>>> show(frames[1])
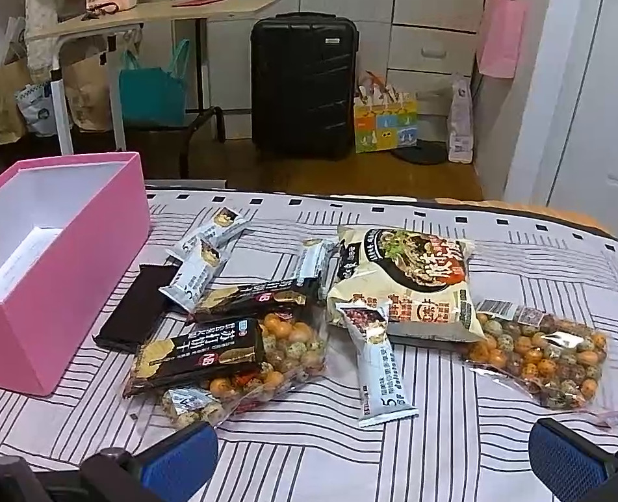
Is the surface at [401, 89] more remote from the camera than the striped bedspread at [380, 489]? yes
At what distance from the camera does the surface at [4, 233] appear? The depth is 56.9 cm.
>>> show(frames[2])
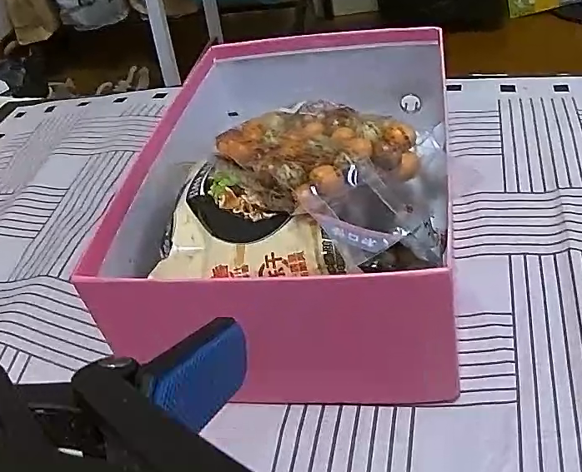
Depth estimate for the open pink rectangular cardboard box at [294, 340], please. I'd estimate 32.8 cm.
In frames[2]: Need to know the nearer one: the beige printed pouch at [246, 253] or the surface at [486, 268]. The nearer one is the beige printed pouch at [246, 253].
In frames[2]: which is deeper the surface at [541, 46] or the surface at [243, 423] The surface at [541, 46] is farther.
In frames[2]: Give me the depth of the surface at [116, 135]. Approximately 65.9 cm.
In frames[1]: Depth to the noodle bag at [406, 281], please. 43.0 cm or so.
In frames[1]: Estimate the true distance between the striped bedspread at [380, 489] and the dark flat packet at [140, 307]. It's about 29.8 cm.
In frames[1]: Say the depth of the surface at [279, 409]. The camera is 36.8 cm from the surface at [279, 409].
